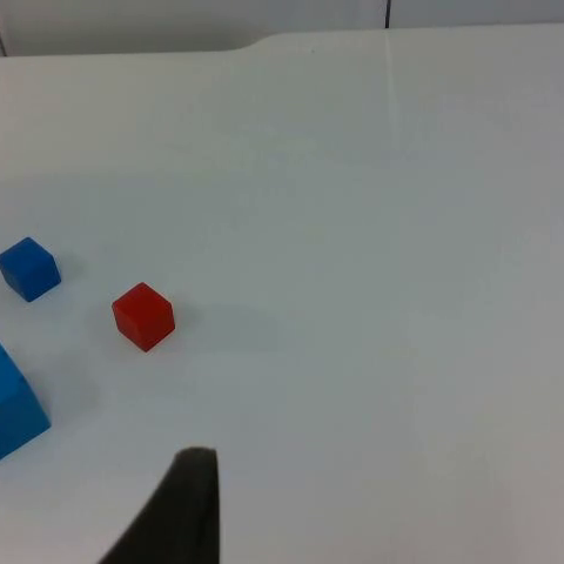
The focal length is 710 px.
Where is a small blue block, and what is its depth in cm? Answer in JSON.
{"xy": [26, 263], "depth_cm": 50.3}
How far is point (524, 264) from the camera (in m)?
0.51
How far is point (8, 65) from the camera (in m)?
0.72
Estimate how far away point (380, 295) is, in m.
0.50
